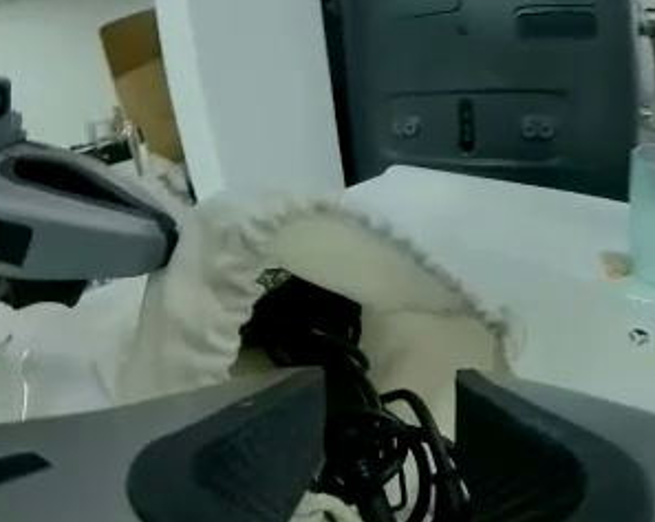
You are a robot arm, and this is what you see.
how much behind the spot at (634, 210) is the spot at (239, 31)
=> 0.261 m, approximately.
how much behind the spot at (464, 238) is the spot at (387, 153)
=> 0.296 m, approximately.
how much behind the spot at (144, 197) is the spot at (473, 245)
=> 0.134 m, approximately.
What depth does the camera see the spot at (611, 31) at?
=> The spot at (611, 31) sits about 0.289 m away.
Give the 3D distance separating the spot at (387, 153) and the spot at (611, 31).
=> It comes to 0.433 m.
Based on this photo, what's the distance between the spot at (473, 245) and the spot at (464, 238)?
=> Around 0.014 m, point to point.
